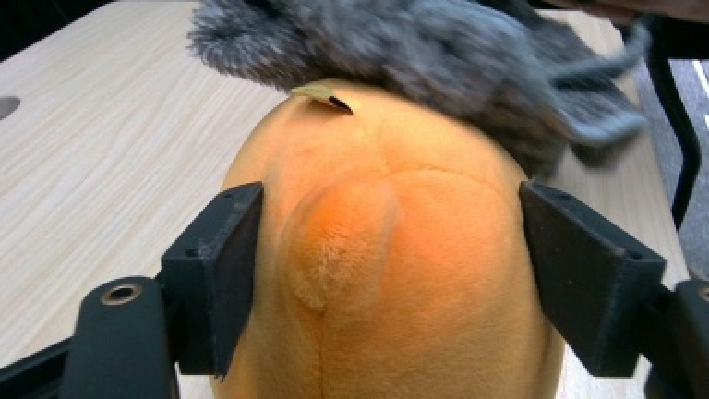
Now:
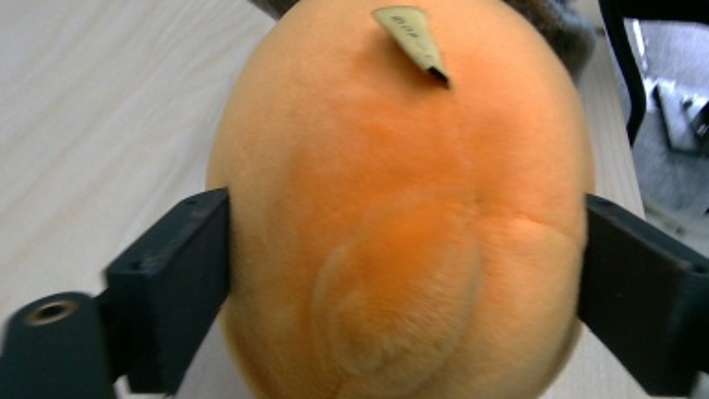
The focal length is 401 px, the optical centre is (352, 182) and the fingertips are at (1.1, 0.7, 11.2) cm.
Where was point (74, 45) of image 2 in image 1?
[123, 153]
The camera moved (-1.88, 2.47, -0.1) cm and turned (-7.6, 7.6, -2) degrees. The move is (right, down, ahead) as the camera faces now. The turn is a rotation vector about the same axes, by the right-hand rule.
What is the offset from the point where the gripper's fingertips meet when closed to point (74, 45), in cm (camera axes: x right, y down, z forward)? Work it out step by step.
Same point in image 1: (123, 153)
Lens distortion: small
Without the rotation = (123, 153) rotated by (7.6, -7.6, 2) degrees = (42, 83)
Disparity in y = 83 − 45 = 38 px
Pixels from centre = 83 − 182 = -99 px
Depth = (focal length × move down − pixels from centre × move ahead) ÷ disparity = (401 × 2.47 − (-99) × (-0.1)) ÷ 38 = (990.47 − 9.9) ÷ 38 = 980.57 ÷ 38 = 25.8 cm
Right of the camera ≈ -18.1 cm
Down from the camera ≈ -8.9 cm
Offset = (right, down, depth) − fingertips = (-18.1, -8.9, 25.8) − (1.1, 0.7, 11.2) = (-19.2, -9.6, 14.6) cm
Would closing now pinch that exact spot? no
